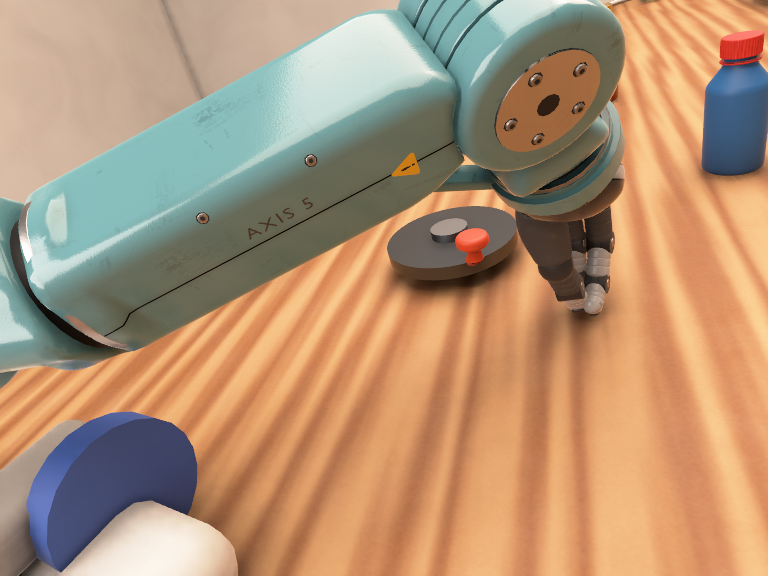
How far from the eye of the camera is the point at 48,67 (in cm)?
212.4

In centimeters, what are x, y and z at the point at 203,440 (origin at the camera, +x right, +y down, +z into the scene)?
(-12.6, 10.6, 37.4)

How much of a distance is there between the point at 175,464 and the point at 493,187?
0.753 ft

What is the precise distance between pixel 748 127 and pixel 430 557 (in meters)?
0.47

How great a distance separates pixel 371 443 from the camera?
0.33 m

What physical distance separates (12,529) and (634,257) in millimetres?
440

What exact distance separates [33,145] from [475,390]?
2267 millimetres

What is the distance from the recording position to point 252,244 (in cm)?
19.6

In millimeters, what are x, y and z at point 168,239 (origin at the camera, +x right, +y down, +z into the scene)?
(-72, -16, 180)

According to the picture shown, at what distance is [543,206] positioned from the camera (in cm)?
25.1

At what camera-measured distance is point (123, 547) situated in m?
0.25

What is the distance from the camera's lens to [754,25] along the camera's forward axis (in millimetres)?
977

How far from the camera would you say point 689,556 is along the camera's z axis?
0.759ft

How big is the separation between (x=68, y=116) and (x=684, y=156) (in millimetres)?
2351

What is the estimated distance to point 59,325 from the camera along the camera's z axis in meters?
0.19

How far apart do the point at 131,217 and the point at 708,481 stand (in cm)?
27.9

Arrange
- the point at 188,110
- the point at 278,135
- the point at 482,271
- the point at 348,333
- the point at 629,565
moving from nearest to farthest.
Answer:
the point at 278,135 → the point at 188,110 → the point at 629,565 → the point at 348,333 → the point at 482,271

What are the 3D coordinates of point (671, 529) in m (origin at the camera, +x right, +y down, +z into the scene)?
(0.130, 0.109, 0.243)

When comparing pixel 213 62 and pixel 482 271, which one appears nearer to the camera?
pixel 482 271

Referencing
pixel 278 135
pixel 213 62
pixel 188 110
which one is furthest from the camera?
pixel 213 62

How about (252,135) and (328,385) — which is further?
(328,385)

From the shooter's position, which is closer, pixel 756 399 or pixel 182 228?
pixel 182 228

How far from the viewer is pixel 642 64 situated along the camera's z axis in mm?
938
